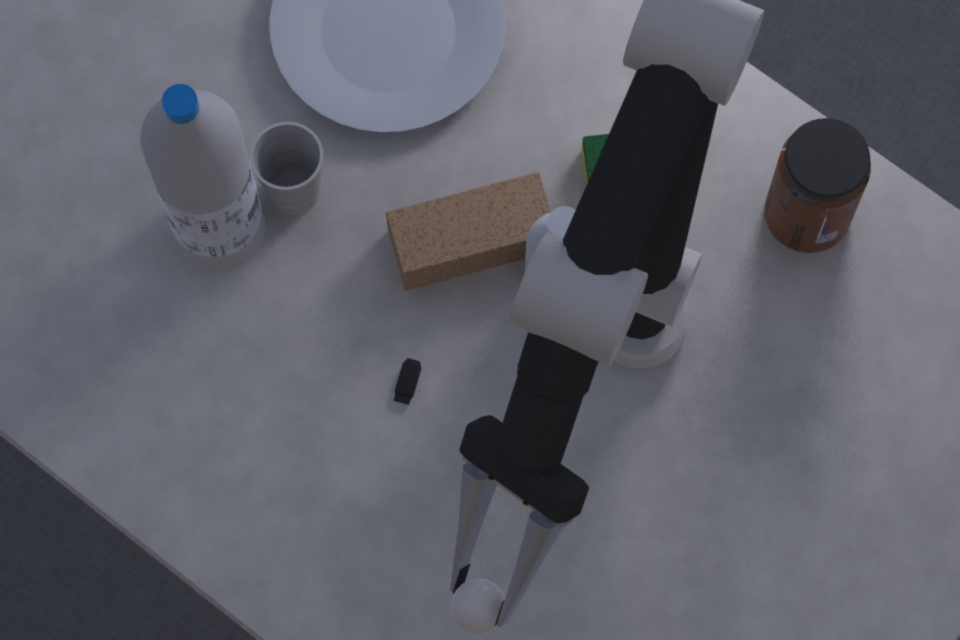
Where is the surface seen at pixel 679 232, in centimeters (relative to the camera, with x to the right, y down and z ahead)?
(16.4, -7.2, 194.1)

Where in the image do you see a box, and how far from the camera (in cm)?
(466, 230), 222.1 cm

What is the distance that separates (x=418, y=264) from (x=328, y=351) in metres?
0.12

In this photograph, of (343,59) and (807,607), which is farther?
(343,59)

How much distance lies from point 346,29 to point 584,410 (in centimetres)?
45.4

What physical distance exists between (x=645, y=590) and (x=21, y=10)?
33.25 inches

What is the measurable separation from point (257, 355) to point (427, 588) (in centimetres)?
27.7

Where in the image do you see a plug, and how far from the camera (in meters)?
(407, 381), 2.222 meters

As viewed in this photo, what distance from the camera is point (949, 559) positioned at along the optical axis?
2175mm

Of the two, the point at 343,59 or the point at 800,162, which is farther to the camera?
the point at 343,59

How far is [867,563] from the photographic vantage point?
7.133 ft

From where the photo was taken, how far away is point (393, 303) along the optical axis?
88.73 inches

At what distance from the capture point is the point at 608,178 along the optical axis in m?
1.63

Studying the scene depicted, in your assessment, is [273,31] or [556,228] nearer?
[556,228]

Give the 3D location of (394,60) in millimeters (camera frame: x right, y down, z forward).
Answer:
(-84, -256, 2327)

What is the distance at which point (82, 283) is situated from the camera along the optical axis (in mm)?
2261

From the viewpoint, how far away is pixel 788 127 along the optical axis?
7.571 ft

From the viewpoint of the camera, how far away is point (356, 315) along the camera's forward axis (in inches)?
88.59

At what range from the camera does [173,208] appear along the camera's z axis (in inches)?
83.60
